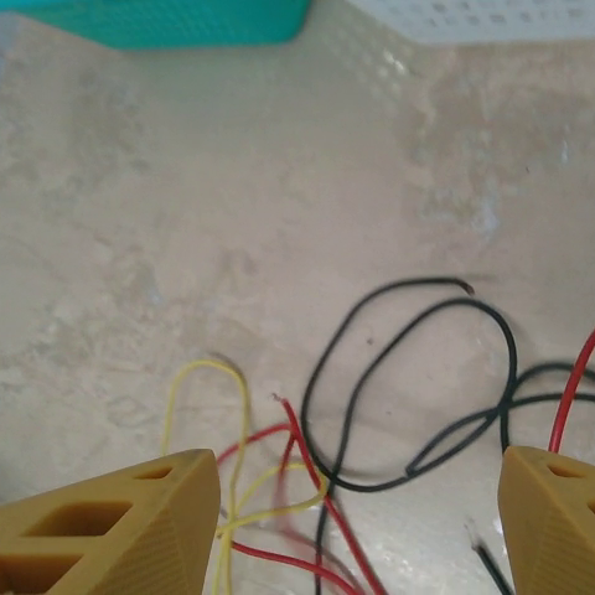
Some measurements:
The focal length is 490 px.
Would rotating the camera to the right push the white basket near (436, 21) further from the centre of view? no
Drag the teal basket near (117, 24) horizontally toward the nearest side edge of the frame. Which of its sides is at the back, right or left? right
